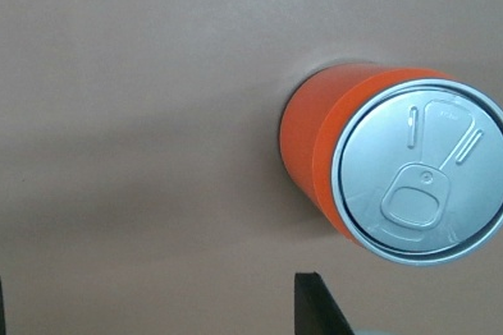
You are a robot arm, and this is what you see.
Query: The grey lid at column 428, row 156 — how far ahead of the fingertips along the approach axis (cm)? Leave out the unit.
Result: 25.9
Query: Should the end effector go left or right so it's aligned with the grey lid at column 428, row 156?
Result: right
